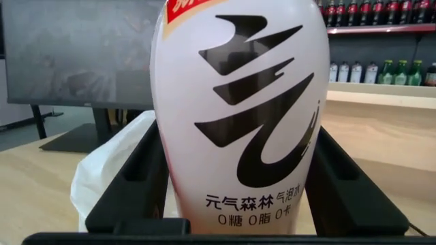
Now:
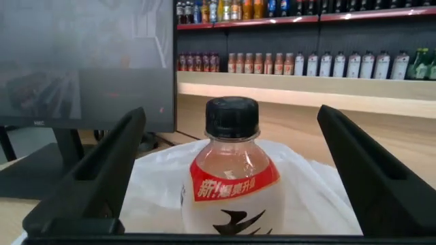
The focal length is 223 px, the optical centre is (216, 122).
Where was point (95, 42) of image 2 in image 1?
[127, 53]
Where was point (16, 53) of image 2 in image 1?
[74, 59]
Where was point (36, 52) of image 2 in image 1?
[88, 58]
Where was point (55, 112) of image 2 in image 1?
[98, 97]
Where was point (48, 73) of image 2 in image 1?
[95, 72]
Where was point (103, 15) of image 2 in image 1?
[133, 37]
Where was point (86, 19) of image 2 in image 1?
[122, 39]
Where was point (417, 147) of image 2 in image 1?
[324, 122]
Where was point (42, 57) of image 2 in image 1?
[92, 62]
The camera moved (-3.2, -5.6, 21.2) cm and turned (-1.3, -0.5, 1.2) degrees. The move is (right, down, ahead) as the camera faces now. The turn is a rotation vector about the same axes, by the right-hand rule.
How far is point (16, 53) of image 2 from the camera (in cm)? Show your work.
Same point in image 1: (74, 59)
Lens distortion: small
With the camera's turn undone = (74, 59) rotated by (1.3, 0.5, -1.2) degrees = (74, 57)
Parallax in x = 74 - 16 = 58 px
Pixels from centre = 74 - 216 = -142 px
Depth = (focal length × move right - pixels from centre × move ahead) / parallax = (223 × (-3.2) - (-142) × 21.2) / 58 = (-713.6 - (-3010.4)) / 58 = 2296.8 / 58 = 39.6 cm
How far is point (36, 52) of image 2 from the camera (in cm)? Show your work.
Same point in image 1: (88, 58)
Lens distortion: small
With the camera's turn undone = (88, 58) rotated by (1.3, 0.5, -1.2) degrees = (88, 56)
Parallax in x = 88 - 36 = 52 px
Pixels from centre = 88 - 216 = -128 px
Depth = (focal length × move right - pixels from centre × move ahead) / parallax = (223 × (-3.2) - (-128) × 21.2) / 52 = (-713.6 - (-2713.6)) / 52 = 2000 / 52 = 38.5 cm
